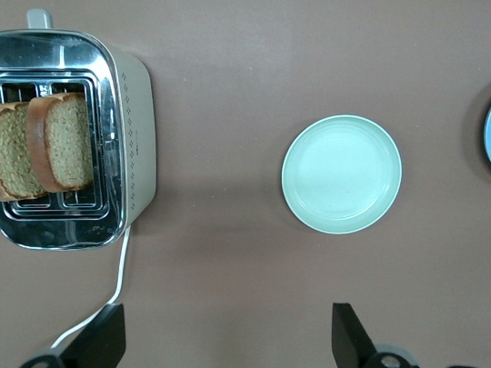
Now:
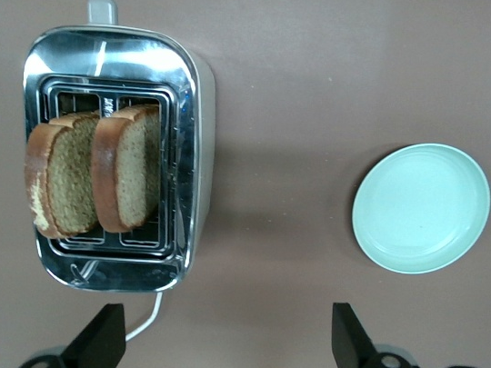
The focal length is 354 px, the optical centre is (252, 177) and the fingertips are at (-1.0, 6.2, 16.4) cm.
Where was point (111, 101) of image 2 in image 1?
[45, 87]
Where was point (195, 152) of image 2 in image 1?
[118, 124]
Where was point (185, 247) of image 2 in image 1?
[118, 206]
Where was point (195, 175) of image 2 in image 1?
[120, 143]
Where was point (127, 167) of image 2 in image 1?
[59, 136]
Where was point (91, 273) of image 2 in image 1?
[41, 233]
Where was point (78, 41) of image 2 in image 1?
[15, 41]
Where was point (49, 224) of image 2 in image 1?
out of view
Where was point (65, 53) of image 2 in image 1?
[4, 51]
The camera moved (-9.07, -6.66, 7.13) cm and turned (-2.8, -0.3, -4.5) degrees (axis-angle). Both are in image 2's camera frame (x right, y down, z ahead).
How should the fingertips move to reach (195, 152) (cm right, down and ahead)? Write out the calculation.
Match in image 1: (118, 124)
Lens distortion: small
Corrected for the turn = (118, 124) rotated by (2.8, 0.3, 4.5) degrees = (124, 96)
Disparity in x = 124 - 195 = -71 px
Pixels from centre = 124 - 252 = -128 px
Depth = (focal length * move right - pixels from centre * move ahead) / disparity = (354 * (-9.07) - (-128) * 7.13) / (-71) = (-3210.78 - (-912.64)) / (-71) = -2298.14 / (-71) = 32.4 cm
Right of the camera = (x - centre x) * depth / focal length = (195 - 252) * 32.4 / 354 = -5.2 cm
Down from the camera = (y - centre y) * depth / focal length = (152 - 177) * 32.4 / 354 = -2.3 cm
Offset = (right, down, depth) - fingertips = (-5.2, -2.3, 32.4) - (-1.0, 6.2, 16.4) = (-4.2, -8.5, 16.0) cm
Between the fingers? no
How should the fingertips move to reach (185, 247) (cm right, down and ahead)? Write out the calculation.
Match in image 1: (118, 206)
Lens distortion: small
Corrected for the turn = (118, 206) rotated by (2.8, 0.3, 4.5) degrees = (119, 178)
Disparity in y = 178 - 247 = -69 px
Pixels from centre = 178 - 177 = 1 px
Depth = (focal length * move down - pixels from centre * move ahead) / disparity = (354 * (-6.66) - 1 * 7.13) / (-69) = (-2357.64 - 7.13) / (-69) = -2364.77 / (-69) = 34.3 cm
Right of the camera = (x - centre x) * depth / focal length = (185 - 252) * 34.3 / 354 = -6.5 cm
Down from the camera = (y - centre y) * depth / focal length = (247 - 177) * 34.3 / 354 = 6.8 cm
Offset = (right, down, depth) - fingertips = (-6.5, 6.8, 34.3) - (-1.0, 6.2, 16.4) = (-5.5, 0.6, 17.9) cm
Between the fingers? no
